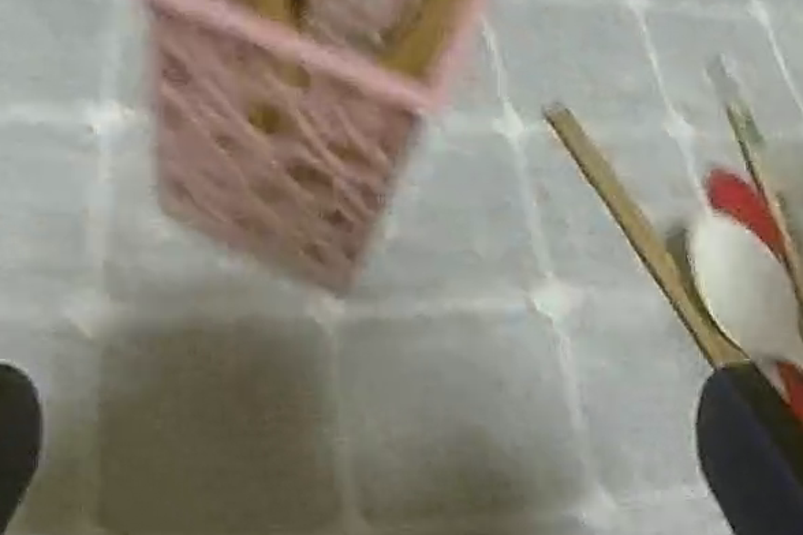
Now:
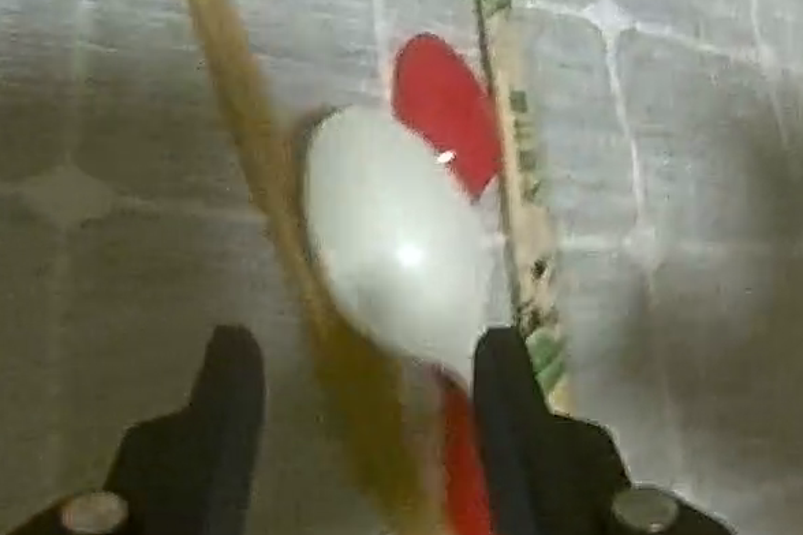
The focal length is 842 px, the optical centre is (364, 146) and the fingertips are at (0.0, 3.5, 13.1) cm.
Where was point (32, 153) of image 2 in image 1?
[528, 276]
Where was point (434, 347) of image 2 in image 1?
[781, 354]
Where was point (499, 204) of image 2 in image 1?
[786, 266]
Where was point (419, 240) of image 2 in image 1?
[762, 290]
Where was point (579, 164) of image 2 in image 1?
out of view
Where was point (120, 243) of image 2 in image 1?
[595, 325]
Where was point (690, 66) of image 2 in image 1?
out of view
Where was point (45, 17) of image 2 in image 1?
[505, 191]
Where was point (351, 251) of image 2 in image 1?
[728, 305]
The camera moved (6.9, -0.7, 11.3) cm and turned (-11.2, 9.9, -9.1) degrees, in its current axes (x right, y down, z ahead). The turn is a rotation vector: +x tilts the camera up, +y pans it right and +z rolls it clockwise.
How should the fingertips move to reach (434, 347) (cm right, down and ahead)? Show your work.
Same point in image 1: (781, 354)
Lens distortion: too large to triangulate
Depth ≈ 16.5 cm
Right of the camera = (x - centre x) × depth / focal length = (434 - 364) × 16.5 / 842 = 1.4 cm
Down from the camera = (y - centre y) × depth / focal length = (347 - 146) × 16.5 / 842 = 3.9 cm
From the fingertips = (right, down, depth) - fingertips = (1.4, 3.9, 16.5) - (0.0, 3.5, 13.1) = (1.4, 0.4, 3.4) cm
Would closing now pinch that exact spot? no
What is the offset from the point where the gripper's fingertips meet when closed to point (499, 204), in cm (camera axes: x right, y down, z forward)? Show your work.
Same point in image 1: (786, 266)
Lens distortion: too large to triangulate
Depth ≈ 19.7 cm
Right of the camera = (x - centre x) × depth / focal length = (499 - 364) × 19.7 / 842 = 3.2 cm
Down from the camera = (y - centre y) × depth / focal length = (204 - 146) × 19.7 / 842 = 1.4 cm
From the fingertips = (right, down, depth) - fingertips = (3.2, 1.4, 19.7) - (0.0, 3.5, 13.1) = (3.2, -2.1, 6.6) cm
Would closing now pinch that exact spot? no
